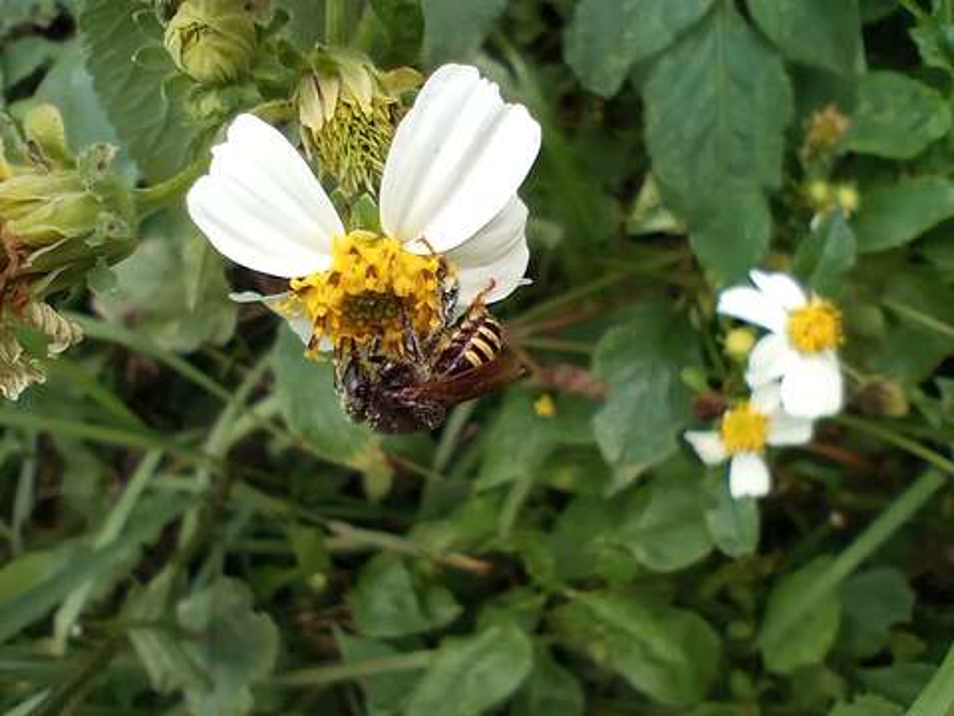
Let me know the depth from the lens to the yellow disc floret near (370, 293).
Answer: Looks like 0.138 m.
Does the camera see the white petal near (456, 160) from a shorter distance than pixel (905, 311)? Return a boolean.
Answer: true
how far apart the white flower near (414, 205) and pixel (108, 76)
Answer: About 0.033 m.
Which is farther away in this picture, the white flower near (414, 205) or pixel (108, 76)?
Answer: Pixel (108, 76) is more distant.
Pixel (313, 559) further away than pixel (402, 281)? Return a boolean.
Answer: true
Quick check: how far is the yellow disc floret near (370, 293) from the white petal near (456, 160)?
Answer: Roughly 0.010 m.
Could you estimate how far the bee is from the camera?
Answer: Maybe 0.143 m.
